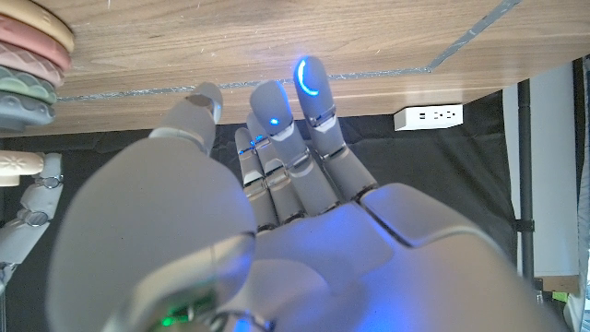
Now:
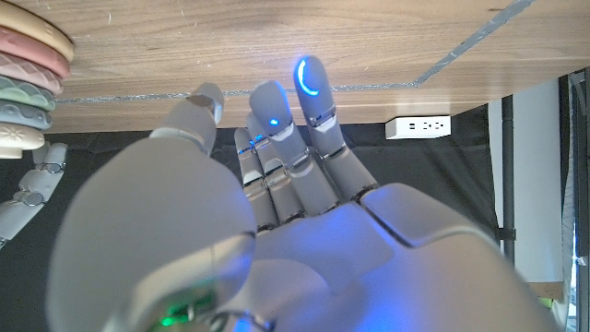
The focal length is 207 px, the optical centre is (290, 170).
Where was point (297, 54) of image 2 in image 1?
[305, 38]
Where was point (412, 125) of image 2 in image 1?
[422, 115]
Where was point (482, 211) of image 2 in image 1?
[497, 203]
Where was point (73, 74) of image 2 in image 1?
[75, 68]
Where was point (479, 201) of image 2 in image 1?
[494, 192]
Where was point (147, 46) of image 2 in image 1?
[148, 34]
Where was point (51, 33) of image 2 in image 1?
[48, 20]
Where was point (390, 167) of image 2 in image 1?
[399, 159]
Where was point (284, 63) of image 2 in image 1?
[291, 48]
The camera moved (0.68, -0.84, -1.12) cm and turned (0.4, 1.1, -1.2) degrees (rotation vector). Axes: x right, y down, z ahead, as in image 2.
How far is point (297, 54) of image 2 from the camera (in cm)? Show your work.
In image 1: (305, 38)
Lens distortion: small, but non-square pixels can throw off triangulation
Depth by eye ~ 24.6 cm
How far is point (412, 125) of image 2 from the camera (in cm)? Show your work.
In image 1: (422, 115)
Lens distortion: small
With the camera's turn undone = (422, 115) rotated by (-0.4, -1.1, 1.2) degrees = (417, 120)
Disparity in x = 417 - 412 = 5 px, too small to triangulate
Depth by eye ~ 53.4 cm
